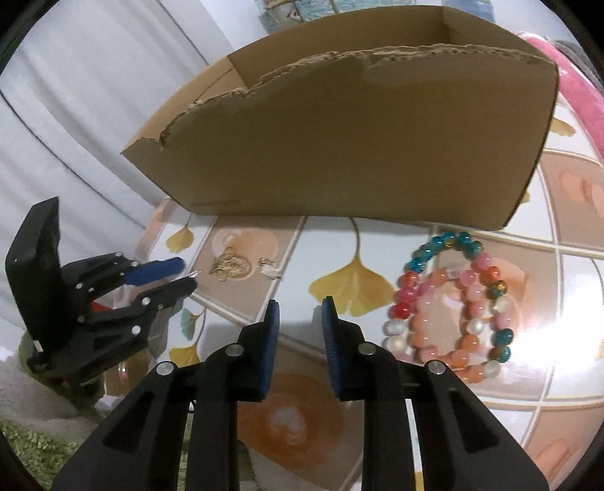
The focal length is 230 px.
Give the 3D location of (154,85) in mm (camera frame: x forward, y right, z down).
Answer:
(898, -844, -953)

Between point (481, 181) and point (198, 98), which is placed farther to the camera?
point (198, 98)

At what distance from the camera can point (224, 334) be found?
0.16 meters

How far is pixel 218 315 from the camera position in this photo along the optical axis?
0.17m

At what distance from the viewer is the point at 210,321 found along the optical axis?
0.17 metres

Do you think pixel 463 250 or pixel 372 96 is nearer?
pixel 372 96

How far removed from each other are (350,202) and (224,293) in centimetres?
11.7

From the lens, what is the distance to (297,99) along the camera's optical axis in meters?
0.08

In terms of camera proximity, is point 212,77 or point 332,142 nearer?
point 332,142

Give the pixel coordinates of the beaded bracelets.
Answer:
(449, 306)

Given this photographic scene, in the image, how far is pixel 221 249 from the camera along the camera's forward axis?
0.20 metres

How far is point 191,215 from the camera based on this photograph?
0.25 metres

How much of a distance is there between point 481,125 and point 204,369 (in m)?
0.14

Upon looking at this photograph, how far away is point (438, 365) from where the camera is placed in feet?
0.21

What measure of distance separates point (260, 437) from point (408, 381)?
10.7 cm

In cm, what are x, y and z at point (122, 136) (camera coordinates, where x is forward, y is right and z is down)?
(85.1, -93.4, -60.1)

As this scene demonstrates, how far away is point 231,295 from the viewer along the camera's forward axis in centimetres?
17.3

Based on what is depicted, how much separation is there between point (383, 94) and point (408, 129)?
0.064ft
